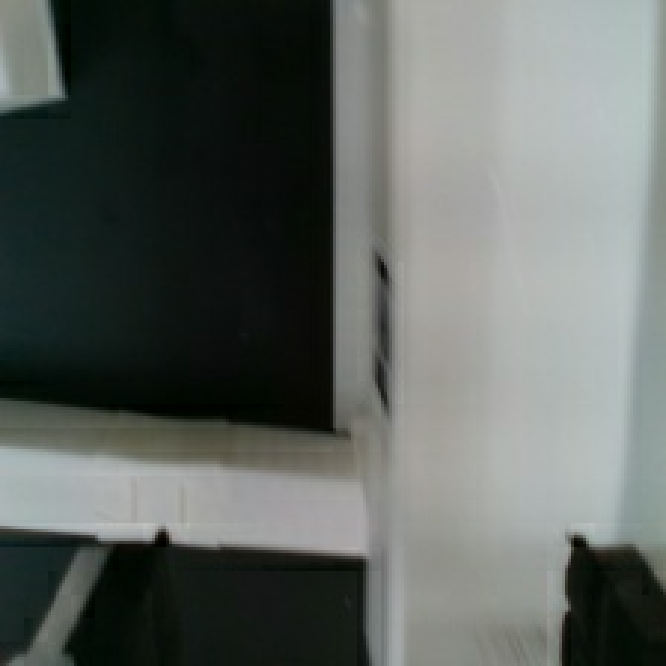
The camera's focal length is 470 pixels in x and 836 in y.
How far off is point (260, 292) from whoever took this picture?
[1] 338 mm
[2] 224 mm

2

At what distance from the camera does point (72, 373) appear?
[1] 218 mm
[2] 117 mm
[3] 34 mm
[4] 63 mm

1

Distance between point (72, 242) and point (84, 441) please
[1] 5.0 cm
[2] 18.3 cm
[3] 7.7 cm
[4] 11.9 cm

1

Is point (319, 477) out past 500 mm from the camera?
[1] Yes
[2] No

2

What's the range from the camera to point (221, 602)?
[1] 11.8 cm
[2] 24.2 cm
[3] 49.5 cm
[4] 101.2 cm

2

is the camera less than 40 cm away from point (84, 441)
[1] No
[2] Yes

2

